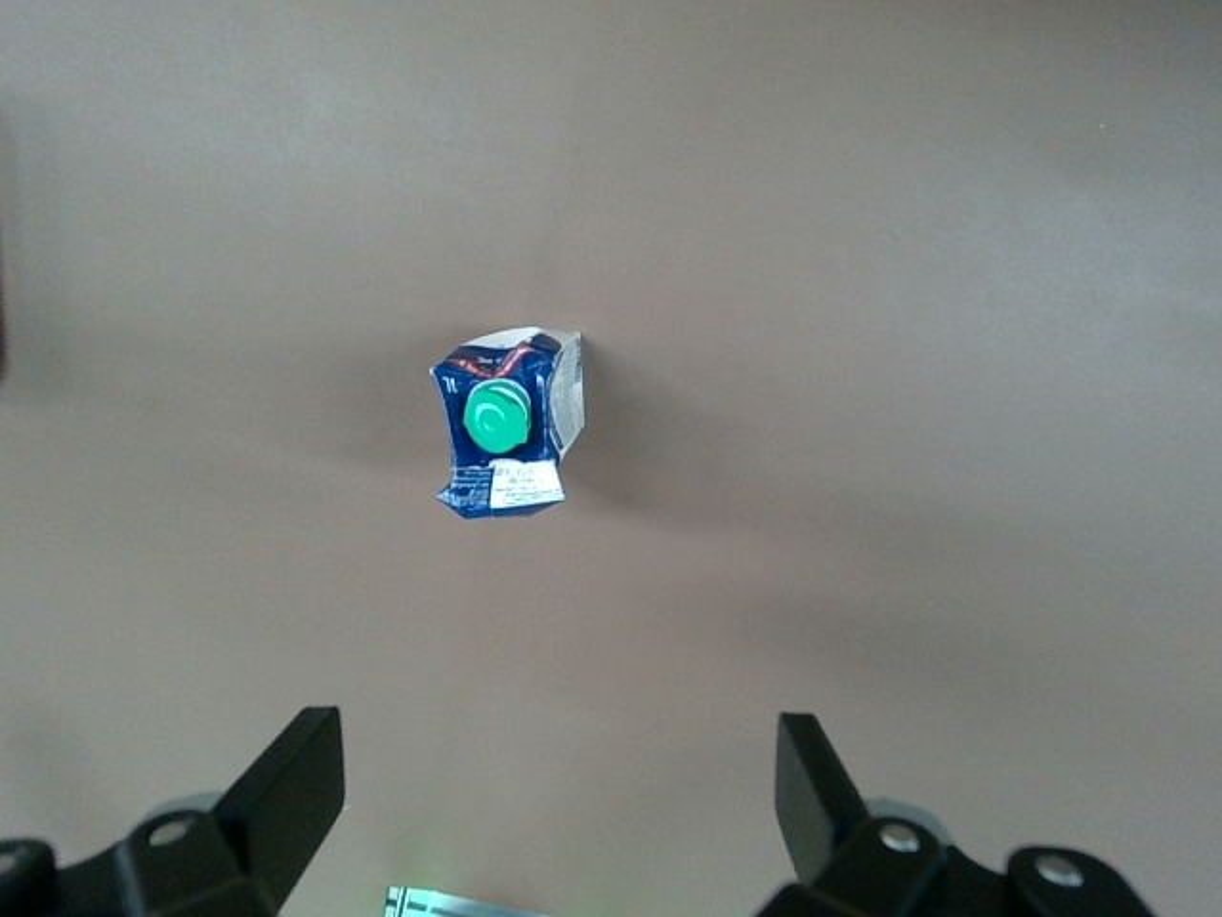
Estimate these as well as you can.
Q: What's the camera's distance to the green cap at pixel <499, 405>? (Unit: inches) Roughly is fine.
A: 14
